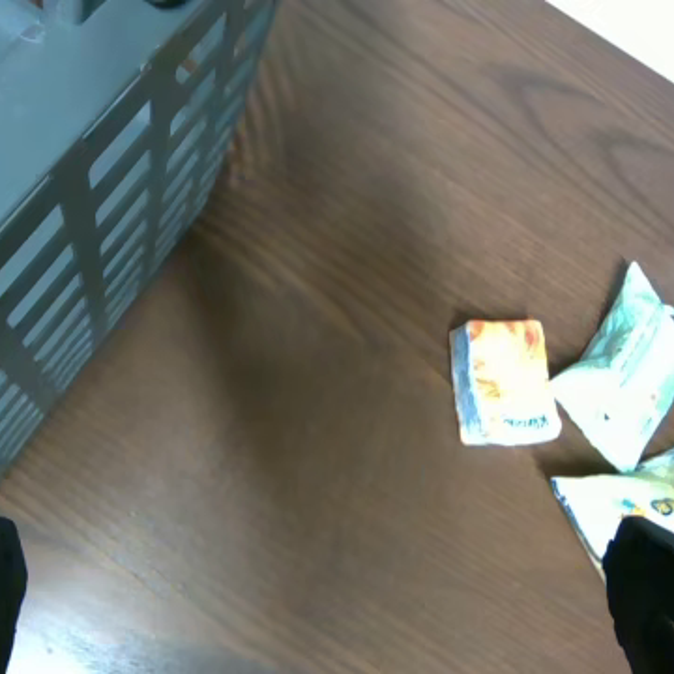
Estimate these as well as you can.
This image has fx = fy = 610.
**Before grasping the pale green pouch, does the gripper need to go left?**
no

**How far forward of the tool tip is the pale green pouch, along the tool axis?**
The approach depth from the fingertips to the pale green pouch is about 9.9 inches.

